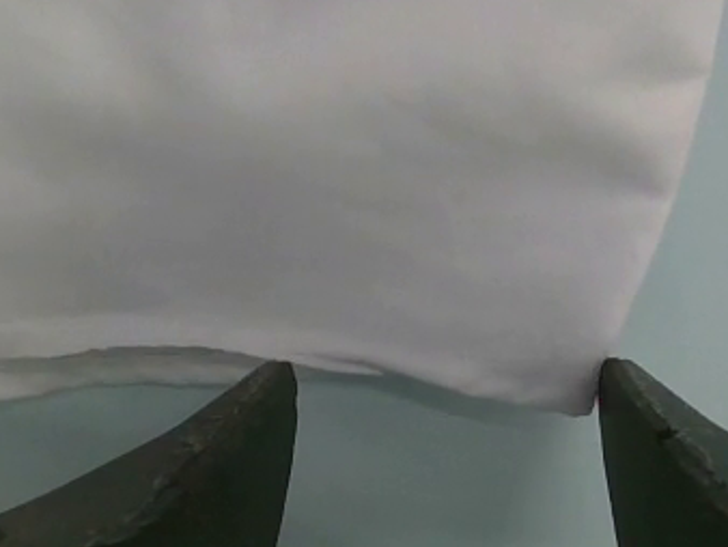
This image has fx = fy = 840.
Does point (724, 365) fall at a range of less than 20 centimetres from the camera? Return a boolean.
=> true
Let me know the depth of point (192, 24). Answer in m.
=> Close to 0.142 metres.
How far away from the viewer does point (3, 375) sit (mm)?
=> It's 170 millimetres away.
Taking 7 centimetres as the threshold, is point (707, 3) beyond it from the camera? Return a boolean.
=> true
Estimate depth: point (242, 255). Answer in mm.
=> About 156 millimetres from the camera.
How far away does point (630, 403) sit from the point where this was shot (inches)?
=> Its depth is about 4.9 inches.
